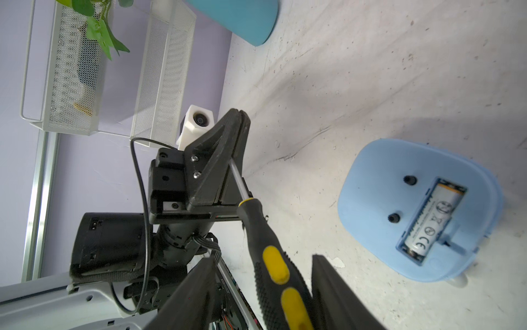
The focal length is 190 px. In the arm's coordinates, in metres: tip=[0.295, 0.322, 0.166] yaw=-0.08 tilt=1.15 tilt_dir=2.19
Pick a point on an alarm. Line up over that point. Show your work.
Alarm: at (379, 205)
Going straight down, the gripper lands at: (371, 251)
Error right in the picture ≈ 0.012 m
Error up in the picture ≈ 0.034 m
Picture right, in the arm's axes = (cos(yaw), sin(yaw)) = (cos(-0.08), sin(-0.08)) = (0.997, -0.080)
Picture up, in the arm's axes = (-sin(yaw), cos(yaw)) = (0.080, 0.997)
Move = error right × picture right + error up × picture up = 0.012 × (0.997, -0.080) + 0.034 × (0.080, 0.997) = (0.015, 0.033) m
Goal = tip + move = (0.295, 0.322) + (0.015, 0.033) = (0.310, 0.355) m
Distance to move = √(0.015² + 0.033²) = 0.036 m
Lined up before moving (within 0.02 m)? 0.036 ≥ 0.02, so no
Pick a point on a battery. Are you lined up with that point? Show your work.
Battery: at (430, 220)
Going straight down, the gripper lands at: (371, 251)
Error right in the picture ≈ 0.042 m
Error up in the picture ≈ 0.022 m
Picture right, in the arm's axes = (cos(yaw), sin(yaw)) = (cos(-0.08), sin(-0.08)) = (0.997, -0.080)
Picture up, in the arm's axes = (-sin(yaw), cos(yaw)) = (0.080, 0.997)
Move = error right × picture right + error up × picture up = 0.042 × (0.997, -0.080) + 0.022 × (0.080, 0.997) = (0.044, 0.019) m
Goal = tip + move = (0.295, 0.322) + (0.044, 0.019) = (0.339, 0.341) m
Distance to move = √(0.044² + 0.019²) = 0.048 m
Lined up (within 0.02 m)? 0.048 ≥ 0.02, so no
